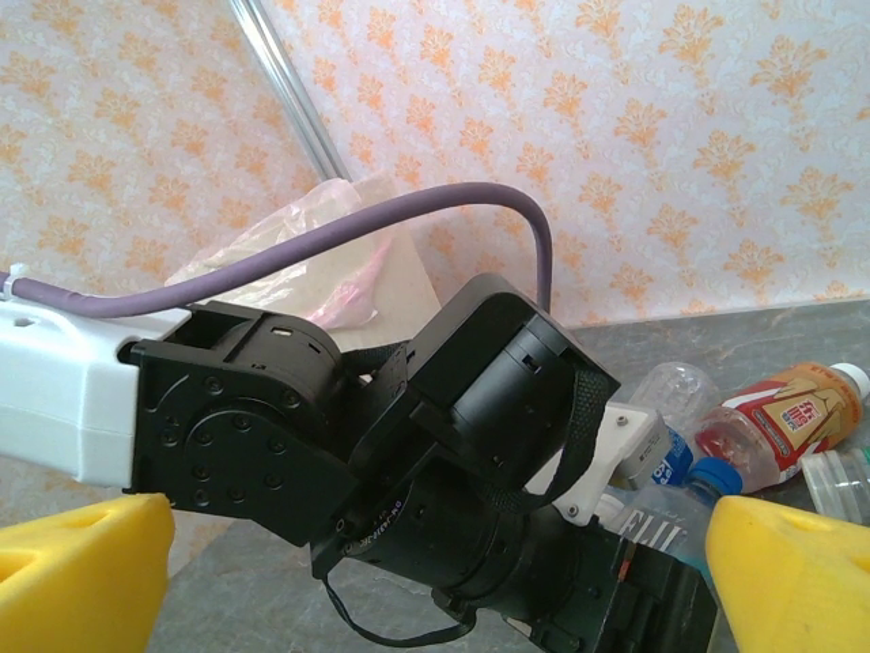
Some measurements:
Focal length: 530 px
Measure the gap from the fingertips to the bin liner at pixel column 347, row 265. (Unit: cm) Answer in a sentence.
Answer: The bin liner at pixel column 347, row 265 lies roughly 41.0 cm from the fingertips.
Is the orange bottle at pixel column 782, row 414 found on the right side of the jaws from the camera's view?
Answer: yes
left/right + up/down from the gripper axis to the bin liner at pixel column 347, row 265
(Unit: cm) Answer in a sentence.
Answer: The alignment correction needed for the bin liner at pixel column 347, row 265 in the tool frame is 8.5 cm to the left and 9.4 cm down.
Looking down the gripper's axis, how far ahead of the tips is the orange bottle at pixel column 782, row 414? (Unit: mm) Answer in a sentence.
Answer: Along where the gripper points, the separation between its tips and the orange bottle at pixel column 782, row 414 is 206 mm.
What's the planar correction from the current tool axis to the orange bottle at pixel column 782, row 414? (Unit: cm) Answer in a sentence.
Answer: To center the orange bottle at pixel column 782, row 414 on the tool axis, the gripper moves 21.6 cm to the right and 12.6 cm down.
